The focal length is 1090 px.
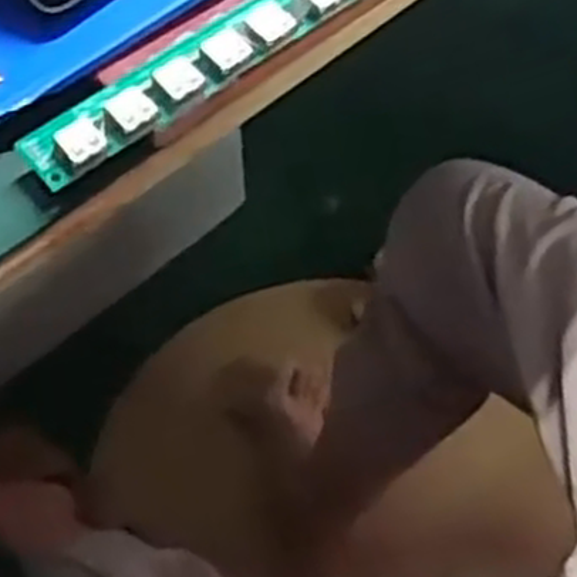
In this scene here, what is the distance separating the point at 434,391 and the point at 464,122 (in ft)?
2.08

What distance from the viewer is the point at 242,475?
1022 millimetres

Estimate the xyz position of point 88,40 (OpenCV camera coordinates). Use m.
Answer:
(-0.069, -0.085, 0.367)

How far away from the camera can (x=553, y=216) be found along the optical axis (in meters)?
0.70

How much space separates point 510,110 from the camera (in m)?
1.37

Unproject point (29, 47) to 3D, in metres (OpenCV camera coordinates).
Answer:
(-0.090, -0.083, 0.367)

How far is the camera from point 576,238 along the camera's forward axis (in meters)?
0.69

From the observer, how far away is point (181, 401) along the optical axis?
1.08 m

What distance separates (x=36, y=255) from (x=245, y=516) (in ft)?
2.23

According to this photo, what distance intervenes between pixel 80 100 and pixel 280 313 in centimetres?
79.6

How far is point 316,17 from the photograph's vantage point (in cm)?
37.8

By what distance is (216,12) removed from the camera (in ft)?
1.25

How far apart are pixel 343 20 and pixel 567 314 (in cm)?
31.7

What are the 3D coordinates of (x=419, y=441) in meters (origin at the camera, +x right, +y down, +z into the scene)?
(0.106, 0.123, 0.924)

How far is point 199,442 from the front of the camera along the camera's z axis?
105.2 centimetres

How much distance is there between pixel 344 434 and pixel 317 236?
1.546ft

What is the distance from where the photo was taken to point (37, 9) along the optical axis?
0.37 metres
